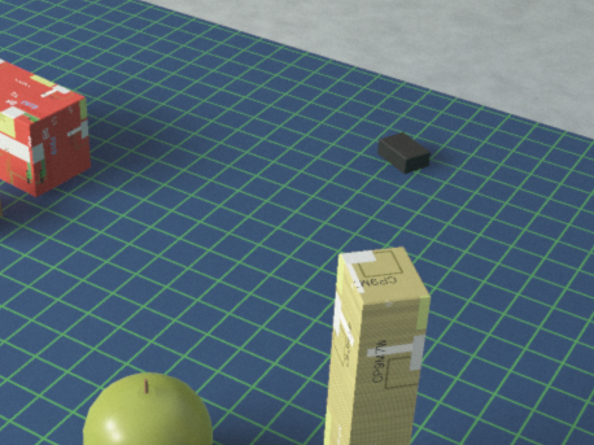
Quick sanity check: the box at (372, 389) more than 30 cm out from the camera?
yes

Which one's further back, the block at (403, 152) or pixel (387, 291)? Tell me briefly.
I'd go with the block at (403, 152).

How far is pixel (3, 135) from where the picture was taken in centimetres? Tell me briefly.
Somewhere near 96.3 cm.

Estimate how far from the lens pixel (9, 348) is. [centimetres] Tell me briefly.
The camera is 81.6 cm from pixel (9, 348).

